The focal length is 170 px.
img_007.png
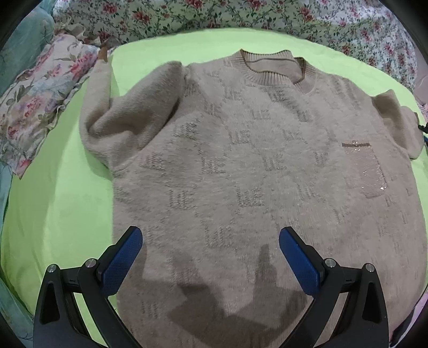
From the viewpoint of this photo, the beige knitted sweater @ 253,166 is 0.170 m away.
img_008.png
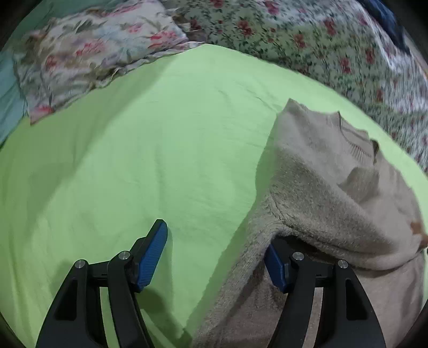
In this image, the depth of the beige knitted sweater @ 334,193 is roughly 0.110 m.
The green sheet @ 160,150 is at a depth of 0.156 m.
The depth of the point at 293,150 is 0.141 m.
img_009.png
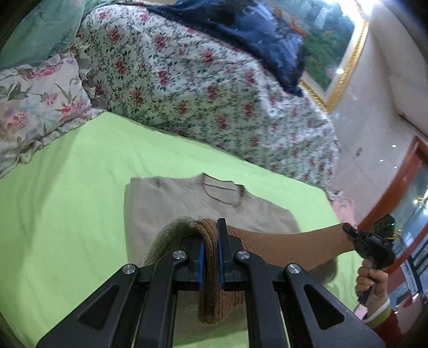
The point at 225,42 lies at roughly 0.374 m from the camera.
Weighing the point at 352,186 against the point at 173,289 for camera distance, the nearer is the point at 173,289.
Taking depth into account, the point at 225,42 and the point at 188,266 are 0.551 m apart.
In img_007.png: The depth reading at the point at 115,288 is 0.062 m.
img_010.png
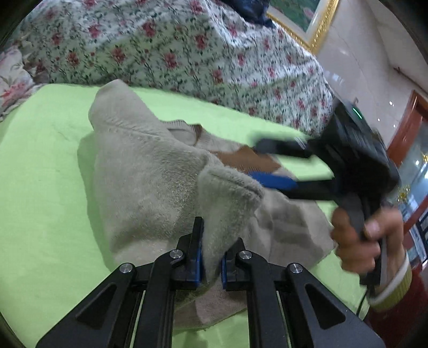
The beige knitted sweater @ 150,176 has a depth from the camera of 0.124 m.
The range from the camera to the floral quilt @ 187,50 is 0.343 m.
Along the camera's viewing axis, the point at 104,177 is 0.127 m out.
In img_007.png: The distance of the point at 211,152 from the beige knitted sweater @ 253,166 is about 0.047 m.
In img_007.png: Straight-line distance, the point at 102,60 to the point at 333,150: 0.480 m.
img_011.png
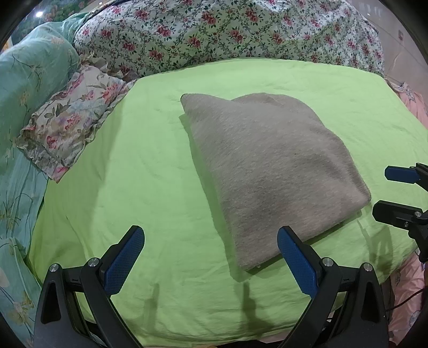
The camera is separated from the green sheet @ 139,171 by 0.296 m.
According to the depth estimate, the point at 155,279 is 0.187 m from the camera.
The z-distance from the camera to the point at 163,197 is 0.258 m.
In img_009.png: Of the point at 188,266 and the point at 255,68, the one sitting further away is the point at 255,68.
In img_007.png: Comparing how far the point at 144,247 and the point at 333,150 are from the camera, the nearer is the point at 144,247.
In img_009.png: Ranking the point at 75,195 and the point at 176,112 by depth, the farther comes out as the point at 176,112.
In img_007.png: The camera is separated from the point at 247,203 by 0.154 m.
